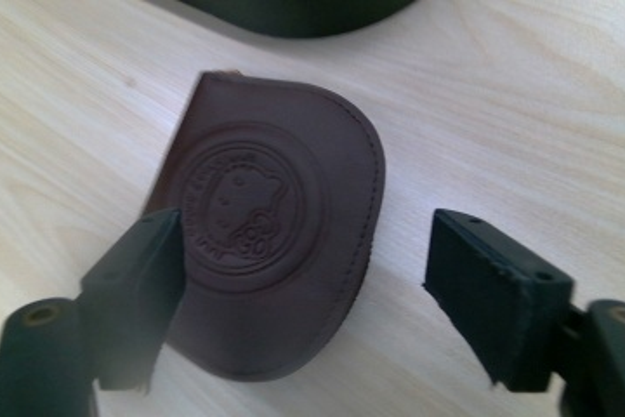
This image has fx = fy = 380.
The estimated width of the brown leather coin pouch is eight centimetres.
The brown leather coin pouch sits fourteen centimetres from the camera.
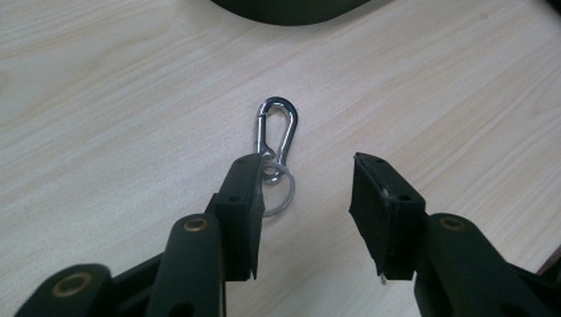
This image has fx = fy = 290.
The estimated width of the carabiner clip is two centimetres.
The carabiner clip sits seventeen centimetres from the camera.
